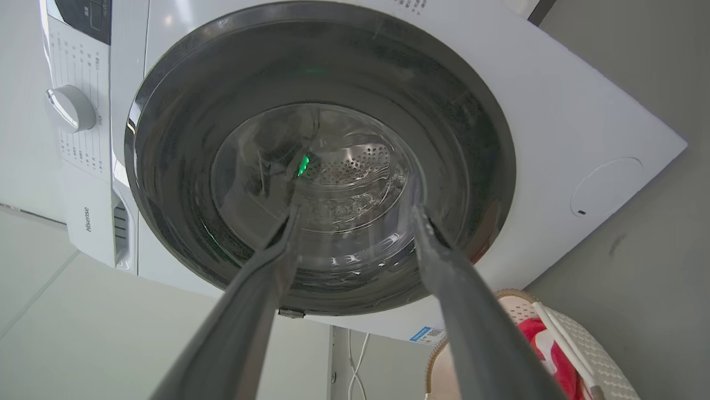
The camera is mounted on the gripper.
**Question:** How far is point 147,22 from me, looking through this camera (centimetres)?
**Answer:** Around 28.4 centimetres.

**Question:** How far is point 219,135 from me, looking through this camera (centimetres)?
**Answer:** Around 31.8 centimetres.

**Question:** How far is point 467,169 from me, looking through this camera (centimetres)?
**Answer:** Around 33.7 centimetres.

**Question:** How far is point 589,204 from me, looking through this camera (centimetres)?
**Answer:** Around 44.1 centimetres.

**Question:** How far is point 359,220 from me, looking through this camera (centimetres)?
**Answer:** Around 47.3 centimetres.

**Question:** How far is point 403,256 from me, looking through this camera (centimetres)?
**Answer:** Around 44.7 centimetres.

